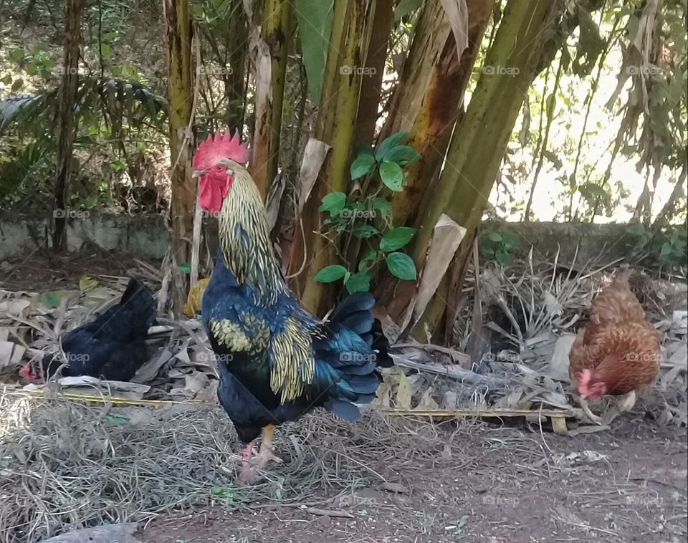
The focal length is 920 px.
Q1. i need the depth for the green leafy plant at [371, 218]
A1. 195.8cm or so.

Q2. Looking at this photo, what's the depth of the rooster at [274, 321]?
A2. 167.5cm from the camera.

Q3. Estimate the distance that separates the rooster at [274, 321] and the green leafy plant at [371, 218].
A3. Best guess: 39.6cm.

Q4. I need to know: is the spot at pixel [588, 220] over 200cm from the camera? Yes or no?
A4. No

